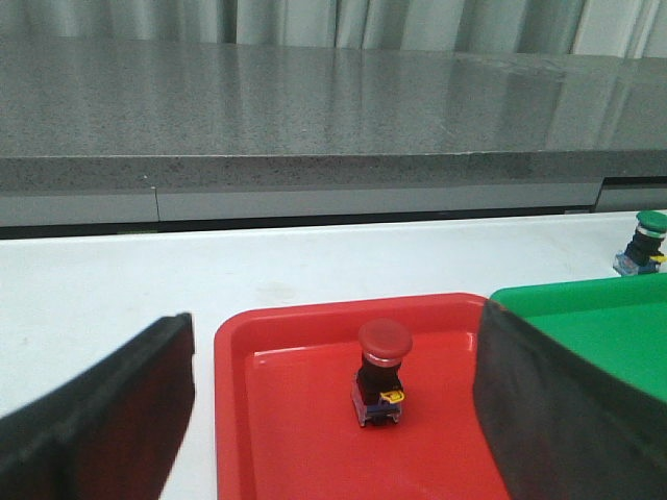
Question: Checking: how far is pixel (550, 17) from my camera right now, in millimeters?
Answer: Depth: 1234mm.

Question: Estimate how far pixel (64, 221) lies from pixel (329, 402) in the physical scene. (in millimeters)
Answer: Roughly 373mm in a straight line.

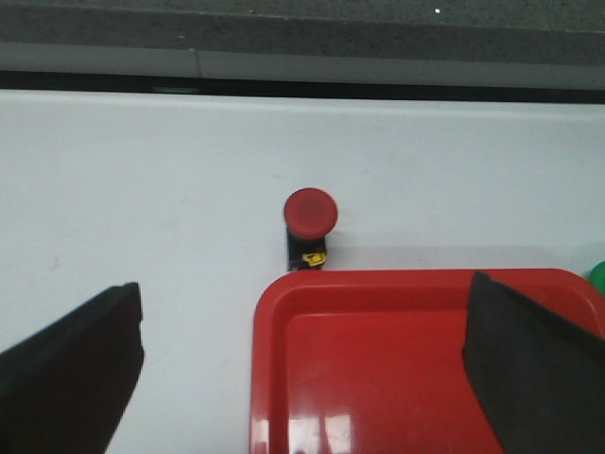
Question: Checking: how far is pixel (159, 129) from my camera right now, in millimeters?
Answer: Depth: 424mm.

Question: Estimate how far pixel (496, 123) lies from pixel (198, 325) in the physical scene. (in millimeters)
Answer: Roughly 335mm in a straight line.

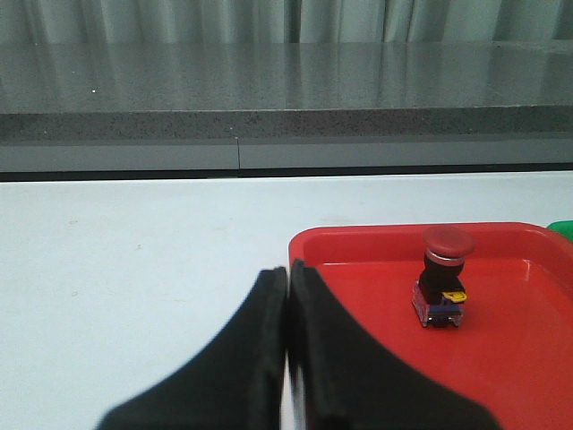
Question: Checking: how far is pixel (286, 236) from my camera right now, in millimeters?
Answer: Depth: 485mm.

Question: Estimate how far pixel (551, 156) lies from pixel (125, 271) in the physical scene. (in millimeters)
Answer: Roughly 578mm in a straight line.

